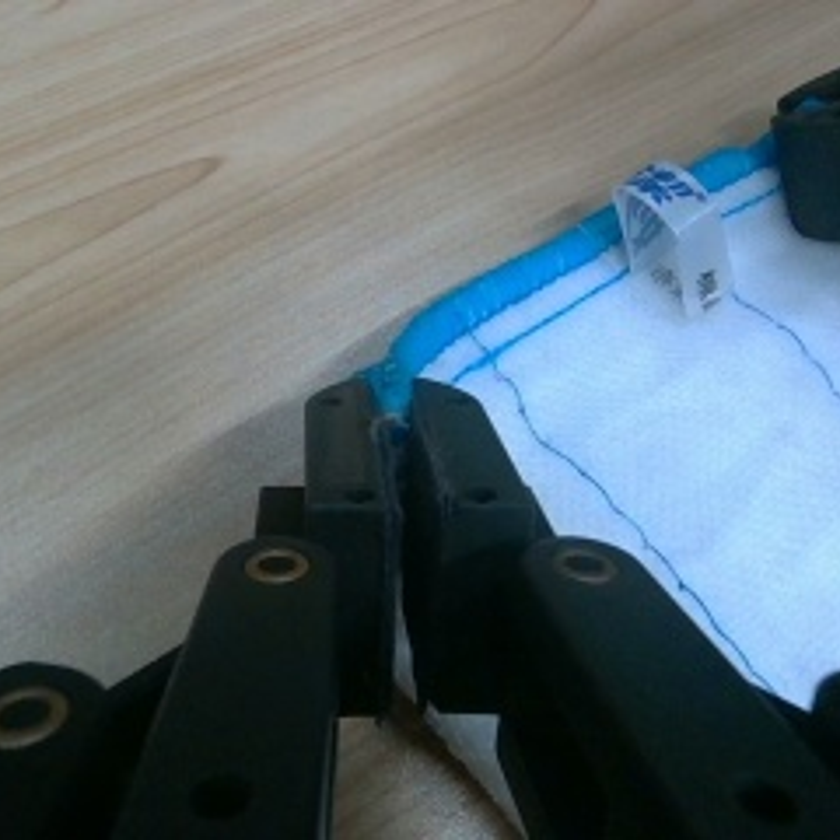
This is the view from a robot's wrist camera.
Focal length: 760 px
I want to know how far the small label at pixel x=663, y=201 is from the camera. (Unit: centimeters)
Looks like 10.2 centimeters.
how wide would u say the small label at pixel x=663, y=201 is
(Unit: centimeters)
About 1.4 centimeters, judging by the image.
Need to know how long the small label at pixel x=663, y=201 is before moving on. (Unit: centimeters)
Estimated 2.2 centimeters.
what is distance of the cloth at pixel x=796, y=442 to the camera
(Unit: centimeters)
10.2 centimeters.
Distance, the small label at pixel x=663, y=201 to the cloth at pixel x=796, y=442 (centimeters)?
My estimate is 3.7 centimeters.
